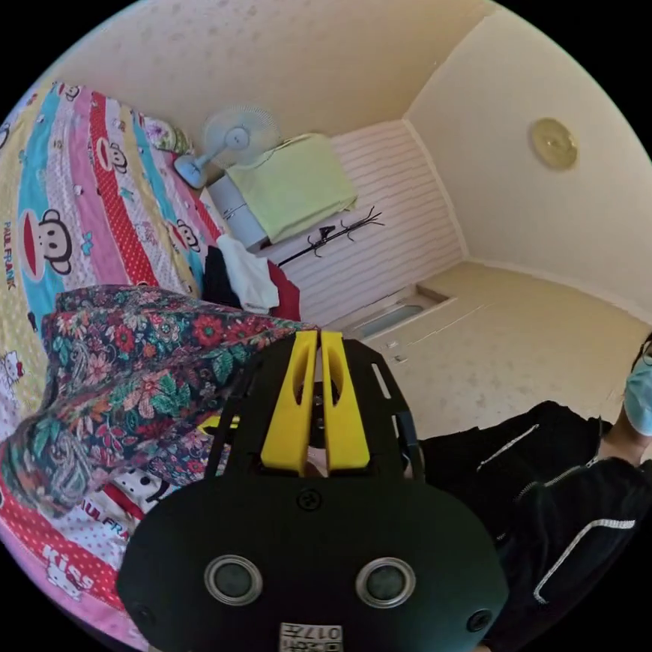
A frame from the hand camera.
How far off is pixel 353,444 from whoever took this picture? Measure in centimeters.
6.3 cm, roughly.

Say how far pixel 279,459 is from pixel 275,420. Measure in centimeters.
roughly 1.5 cm

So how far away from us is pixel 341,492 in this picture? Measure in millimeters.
It's about 46 mm away.

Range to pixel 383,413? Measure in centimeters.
7.3 cm from the camera.

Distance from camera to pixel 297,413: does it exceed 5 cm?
yep

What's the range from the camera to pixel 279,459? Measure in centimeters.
Looks like 5.8 cm.

